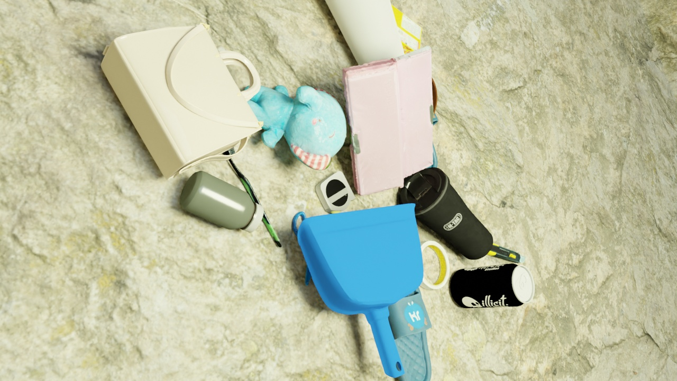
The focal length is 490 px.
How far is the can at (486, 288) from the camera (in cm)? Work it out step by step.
Edges: (448, 288), (534, 284)
Real span across the view ≈ 16.8 cm
Span in pixels = √((534 − 448)² + (288 − 284)²) = 86 px
Depth = focal length × real span ÷ span in pixels = 490 × 16.8 ÷ 86 = 95.7 cm
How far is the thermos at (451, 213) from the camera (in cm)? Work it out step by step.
Edges: (408, 176), (492, 248)
Real span across the view ≈ 21.9 cm
Span in pixels = √((492 − 408)² + (248 − 176)²) = 111 px
Depth = focal length × real span ÷ span in pixels = 490 × 21.9 ÷ 111 = 96.7 cm
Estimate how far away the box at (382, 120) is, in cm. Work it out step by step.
Edges: (388, 59), (401, 187)
Real span across the view ≈ 22.0 cm
Span in pixels = √((401 − 388)² + (187 − 59)²) = 129 px
Depth = focal length × real span ÷ span in pixels = 490 × 22.0 ÷ 129 = 83.6 cm
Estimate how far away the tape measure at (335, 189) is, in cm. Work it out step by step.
Edges: (326, 177), (344, 210)
Real span across the view ≈ 6.5 cm
Span in pixels = √((344 − 326)² + (210 − 177)²) = 38 px
Depth = focal length × real span ÷ span in pixels = 490 × 6.5 ÷ 38 = 83.8 cm
